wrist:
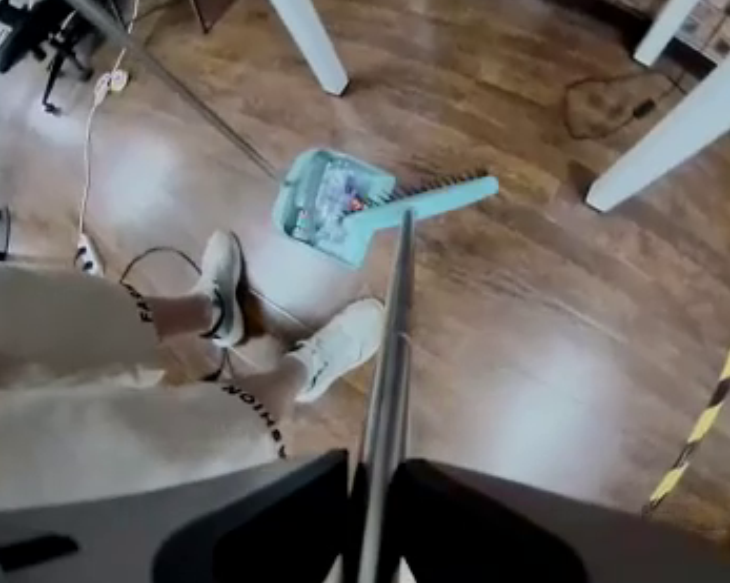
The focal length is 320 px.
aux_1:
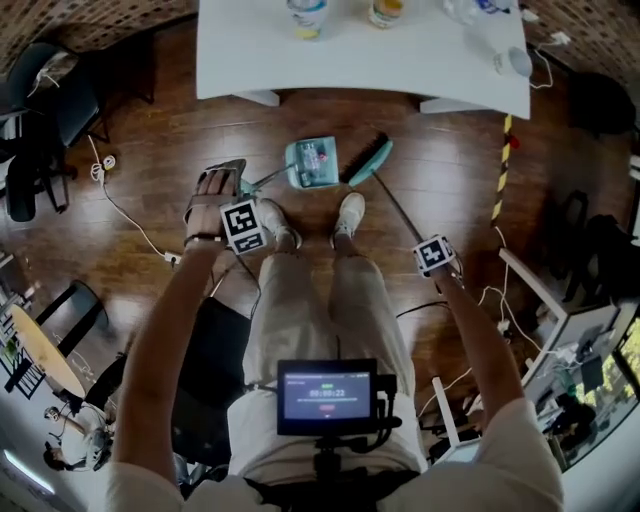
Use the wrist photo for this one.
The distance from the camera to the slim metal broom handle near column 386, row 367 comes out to 15 centimetres.
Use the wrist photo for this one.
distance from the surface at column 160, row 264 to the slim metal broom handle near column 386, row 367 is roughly 99 centimetres
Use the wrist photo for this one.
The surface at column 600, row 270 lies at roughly 59 centimetres from the camera.
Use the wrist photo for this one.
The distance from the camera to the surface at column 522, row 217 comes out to 64 centimetres.
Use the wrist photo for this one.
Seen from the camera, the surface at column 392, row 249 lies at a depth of 71 centimetres.
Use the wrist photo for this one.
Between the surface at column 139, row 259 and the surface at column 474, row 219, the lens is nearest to the surface at column 474, row 219.
